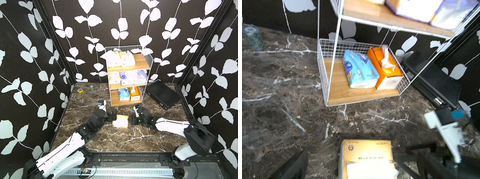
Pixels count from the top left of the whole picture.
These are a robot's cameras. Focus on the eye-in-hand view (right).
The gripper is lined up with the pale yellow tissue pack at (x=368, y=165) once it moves 1 cm to the right and 14 cm down.
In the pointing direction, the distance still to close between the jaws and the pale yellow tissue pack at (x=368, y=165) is 8 cm.
